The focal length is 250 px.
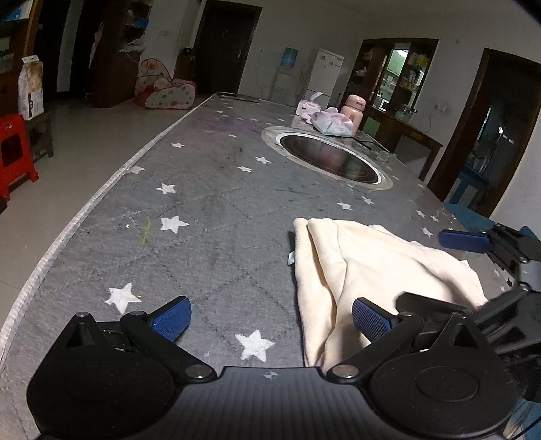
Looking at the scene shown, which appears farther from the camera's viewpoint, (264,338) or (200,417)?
(264,338)

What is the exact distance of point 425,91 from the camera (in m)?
2.213

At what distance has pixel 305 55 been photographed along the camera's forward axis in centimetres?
372.4

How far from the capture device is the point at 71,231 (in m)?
0.172

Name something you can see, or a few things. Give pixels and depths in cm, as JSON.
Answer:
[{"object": "cream garment", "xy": [372, 271], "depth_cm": 21.1}, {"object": "pink bottle", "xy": [352, 110], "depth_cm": 74.6}, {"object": "tabletop", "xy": [210, 210], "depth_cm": 24.9}, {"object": "round inset hotplate", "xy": [328, 159], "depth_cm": 51.8}, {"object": "soft tissue pack", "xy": [333, 124], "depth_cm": 67.8}]

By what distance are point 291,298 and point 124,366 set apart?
0.148 meters

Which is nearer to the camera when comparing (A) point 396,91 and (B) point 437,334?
(B) point 437,334

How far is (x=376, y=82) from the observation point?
3.575 m

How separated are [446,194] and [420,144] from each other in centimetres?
63.7

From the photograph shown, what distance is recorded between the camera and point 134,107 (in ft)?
8.946

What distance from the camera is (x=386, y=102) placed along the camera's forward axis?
3.771 meters

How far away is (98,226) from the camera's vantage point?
0.187 metres

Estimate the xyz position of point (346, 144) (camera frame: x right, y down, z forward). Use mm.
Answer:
(220, -281, 693)

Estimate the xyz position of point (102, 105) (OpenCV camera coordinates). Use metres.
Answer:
(-2.340, -1.831, 2.512)

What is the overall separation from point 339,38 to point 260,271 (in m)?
5.161

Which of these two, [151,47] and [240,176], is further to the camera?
[151,47]

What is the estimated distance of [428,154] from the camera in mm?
2237

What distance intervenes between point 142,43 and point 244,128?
3913 mm
